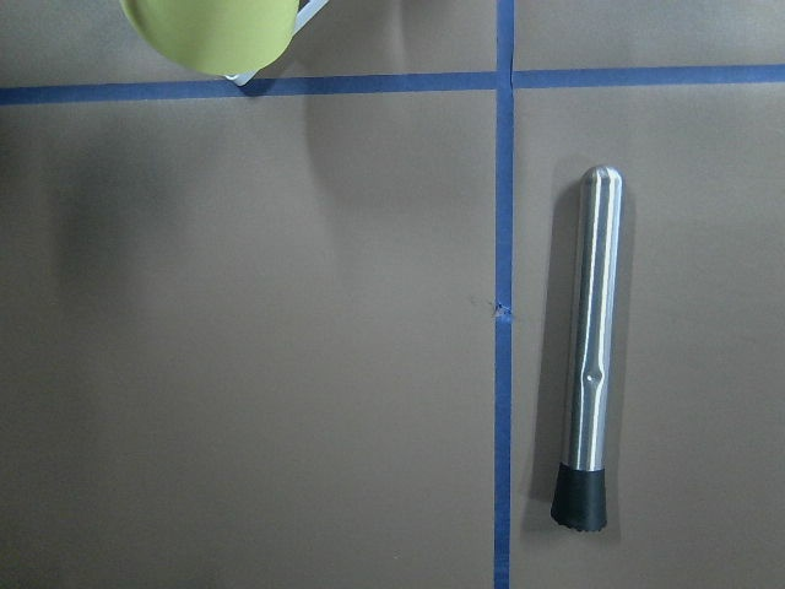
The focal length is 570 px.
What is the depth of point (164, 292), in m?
0.350
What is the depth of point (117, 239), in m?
0.347
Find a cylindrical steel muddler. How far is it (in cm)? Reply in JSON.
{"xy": [594, 344], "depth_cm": 32.3}
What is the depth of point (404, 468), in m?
0.356
